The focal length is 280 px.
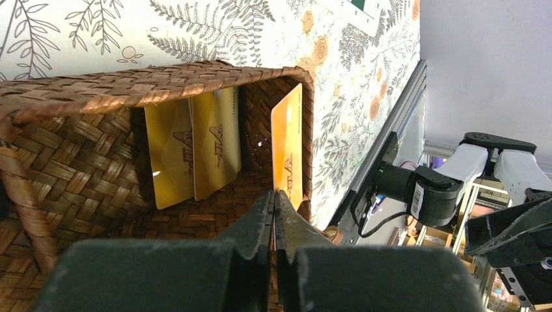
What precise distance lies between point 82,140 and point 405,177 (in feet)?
1.60

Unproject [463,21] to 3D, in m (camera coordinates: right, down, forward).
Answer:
(0.360, -0.266, 0.535)

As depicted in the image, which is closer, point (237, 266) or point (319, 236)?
point (237, 266)

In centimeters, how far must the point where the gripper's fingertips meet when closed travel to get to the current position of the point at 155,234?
8.1

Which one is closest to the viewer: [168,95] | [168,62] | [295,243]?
[295,243]

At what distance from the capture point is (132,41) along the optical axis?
0.16 meters

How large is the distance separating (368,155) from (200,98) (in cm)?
40.3

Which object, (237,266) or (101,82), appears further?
(101,82)

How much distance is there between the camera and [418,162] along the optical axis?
82.6cm

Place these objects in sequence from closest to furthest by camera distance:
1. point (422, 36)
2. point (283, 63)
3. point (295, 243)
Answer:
1. point (295, 243)
2. point (283, 63)
3. point (422, 36)

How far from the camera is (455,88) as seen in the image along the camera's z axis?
65.4cm

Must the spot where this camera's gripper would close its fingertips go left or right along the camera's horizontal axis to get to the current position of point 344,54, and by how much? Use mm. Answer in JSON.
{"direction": "right", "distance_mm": 87}

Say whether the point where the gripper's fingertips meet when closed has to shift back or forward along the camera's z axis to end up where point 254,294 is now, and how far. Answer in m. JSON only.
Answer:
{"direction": "back", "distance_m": 0.093}

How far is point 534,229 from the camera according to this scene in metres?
0.29

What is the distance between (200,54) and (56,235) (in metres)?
0.14

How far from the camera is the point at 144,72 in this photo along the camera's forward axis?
0.517ft

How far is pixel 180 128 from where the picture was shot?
0.595 ft

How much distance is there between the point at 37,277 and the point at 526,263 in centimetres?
43.5

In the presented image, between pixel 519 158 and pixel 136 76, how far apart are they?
0.64 m

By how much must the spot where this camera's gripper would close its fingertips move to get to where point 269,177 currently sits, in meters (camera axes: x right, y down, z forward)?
(-0.004, -0.003, 0.085)

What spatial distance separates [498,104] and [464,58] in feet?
0.47

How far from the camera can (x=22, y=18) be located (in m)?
0.13

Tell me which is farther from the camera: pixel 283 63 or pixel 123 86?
pixel 283 63

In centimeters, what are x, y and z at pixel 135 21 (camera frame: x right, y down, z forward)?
(-8.3, -8.0, 16.2)

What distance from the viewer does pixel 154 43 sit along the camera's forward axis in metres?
0.17

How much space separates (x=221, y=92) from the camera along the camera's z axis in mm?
194

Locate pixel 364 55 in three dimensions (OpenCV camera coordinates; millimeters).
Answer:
(124, -148, 398)
